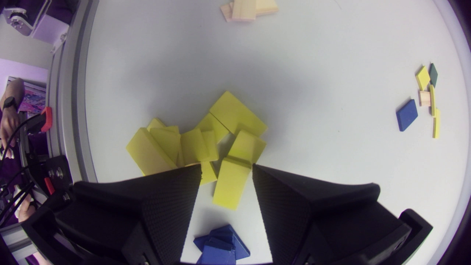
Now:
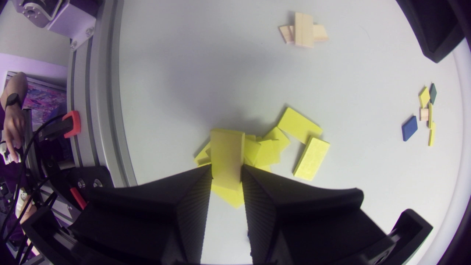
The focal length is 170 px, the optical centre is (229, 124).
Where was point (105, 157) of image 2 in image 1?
[65, 147]
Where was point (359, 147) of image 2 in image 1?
[334, 141]
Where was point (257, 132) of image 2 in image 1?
[189, 122]
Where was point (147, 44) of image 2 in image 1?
[106, 44]
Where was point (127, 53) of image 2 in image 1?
[92, 54]
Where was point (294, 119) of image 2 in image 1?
[231, 104]
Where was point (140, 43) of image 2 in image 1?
[101, 44]
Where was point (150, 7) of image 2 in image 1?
[113, 10]
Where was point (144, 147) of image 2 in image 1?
[99, 140]
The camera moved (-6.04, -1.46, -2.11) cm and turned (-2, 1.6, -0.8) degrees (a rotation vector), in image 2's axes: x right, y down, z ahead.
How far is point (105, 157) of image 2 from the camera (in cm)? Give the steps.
In image 1: (65, 147)
Lens distortion: too large to triangulate
Depth ≈ 13.4 cm
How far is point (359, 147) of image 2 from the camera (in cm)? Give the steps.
In image 1: (334, 141)
Lens distortion: too large to triangulate
Depth ≈ 14.2 cm
